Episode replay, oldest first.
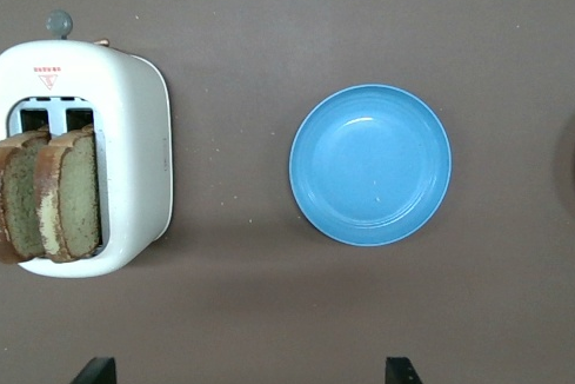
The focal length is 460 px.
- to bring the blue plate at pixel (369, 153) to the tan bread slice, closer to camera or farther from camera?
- Closer
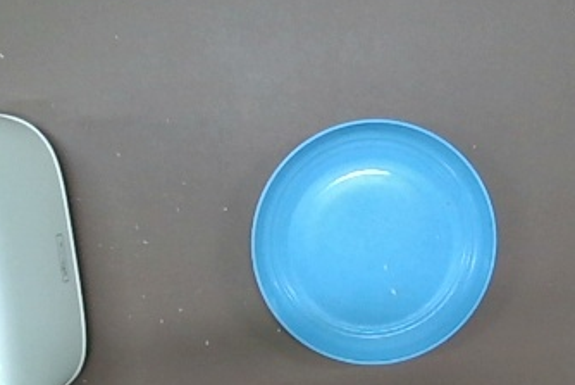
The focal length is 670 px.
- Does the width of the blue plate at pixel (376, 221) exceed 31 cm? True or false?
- False
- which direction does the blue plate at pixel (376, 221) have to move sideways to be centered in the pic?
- Left
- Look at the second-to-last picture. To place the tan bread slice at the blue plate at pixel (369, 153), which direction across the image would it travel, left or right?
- Right
